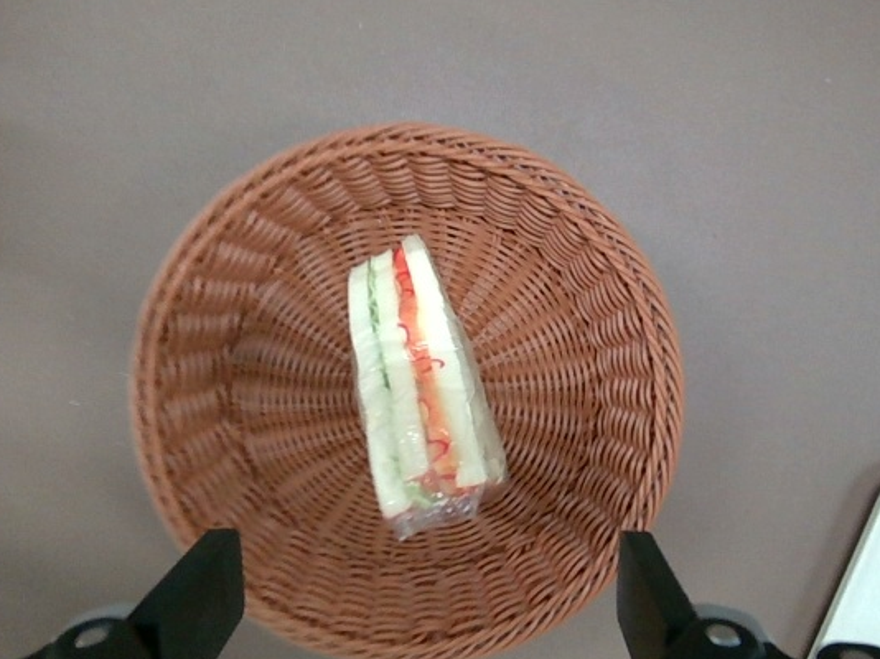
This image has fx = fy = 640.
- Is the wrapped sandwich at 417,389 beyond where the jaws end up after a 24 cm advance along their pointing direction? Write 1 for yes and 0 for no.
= 0
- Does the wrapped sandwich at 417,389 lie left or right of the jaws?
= left
